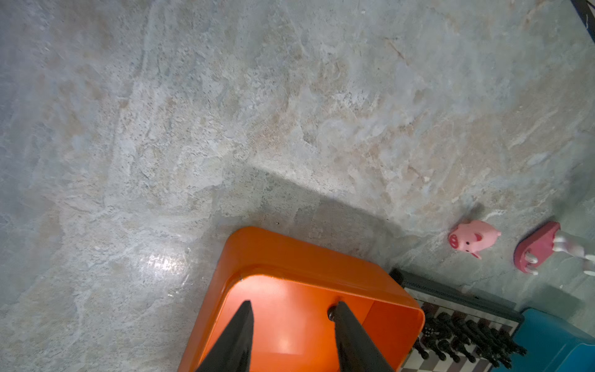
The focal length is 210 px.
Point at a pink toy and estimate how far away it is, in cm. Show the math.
Position in the image: (474, 236)
Opposite edges: (464, 251), (483, 221)
Span in pixels = sqrt((483 - 464)**2 + (251 - 221)**2) = 36 px
True span ~ 4.0 cm
Depth = focal length * true span / span in pixels = 210 * 4.0 / 36 = 23.3 cm
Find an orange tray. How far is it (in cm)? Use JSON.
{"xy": [294, 278], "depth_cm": 13.9}
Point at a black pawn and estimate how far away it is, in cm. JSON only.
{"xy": [447, 349], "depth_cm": 27.3}
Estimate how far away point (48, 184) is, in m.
0.137
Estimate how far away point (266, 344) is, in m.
0.219
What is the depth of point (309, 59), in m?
0.160
